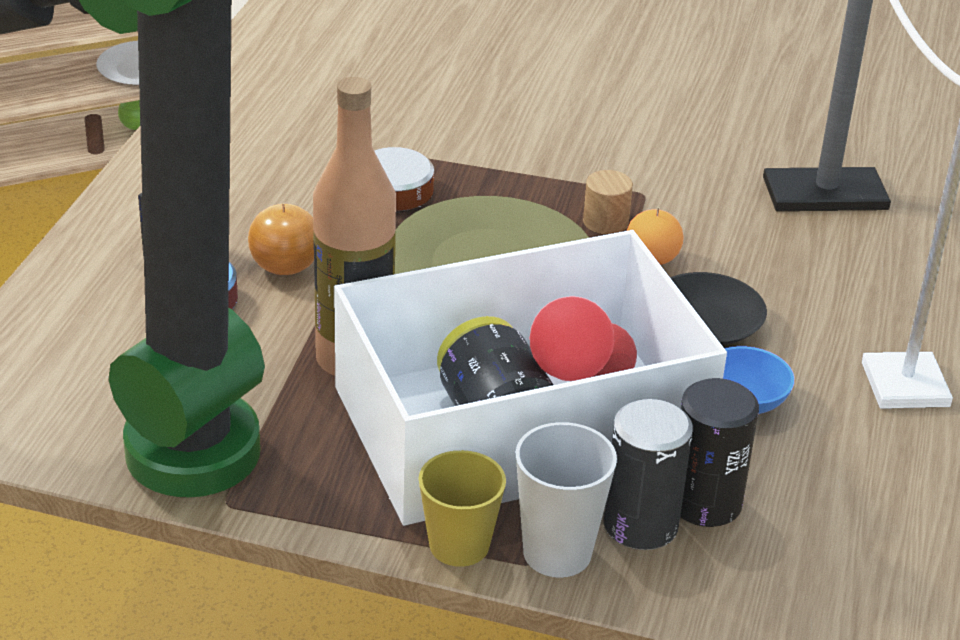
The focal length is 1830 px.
Give me the range from the camera to the can at (x=648, y=474). [cm] 153 cm.
Depth estimate for the spot at (x=784, y=391), please. [cm] 174 cm.
Distance of the bowl at (x=723, y=304) from camera < 100 cm? No.
How far off is the bowl at (x=723, y=304) from the spot at (x=784, y=391) in cm? 16 cm.
closest to cam between the cup at (x=560, y=510) and the spot at (x=947, y=263)? The cup at (x=560, y=510).
